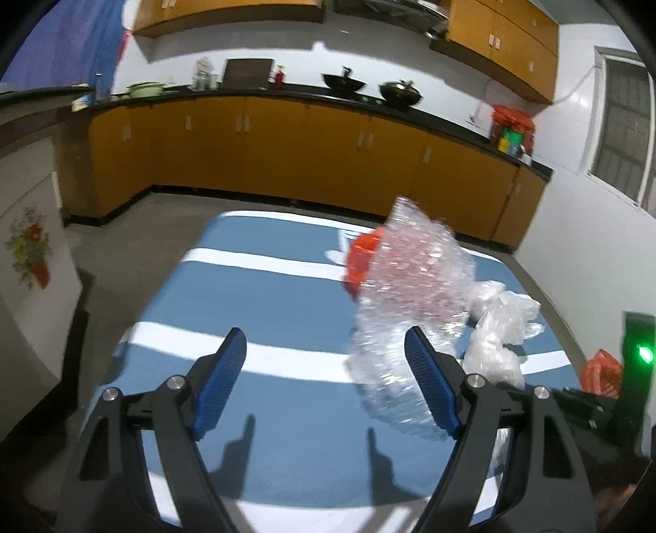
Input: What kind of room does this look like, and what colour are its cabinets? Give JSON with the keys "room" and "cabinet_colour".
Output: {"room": "kitchen", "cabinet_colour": "brown"}
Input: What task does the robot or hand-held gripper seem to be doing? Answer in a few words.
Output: Picking up plastic packaging
Input: Is the point at 335,457 farther from the camera than the point at 359,413, or is it the other way around?
Output: The point at 359,413.
Input: Let me know the depth of the point at 378,162.
Output: ~1.47 m.
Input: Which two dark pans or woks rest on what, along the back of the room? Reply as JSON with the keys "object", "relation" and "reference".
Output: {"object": "two dark pans", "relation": "on", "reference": "countertop"}
Input: Depth to the blue striped table at 266,295, please.
Output: ~0.27 m.
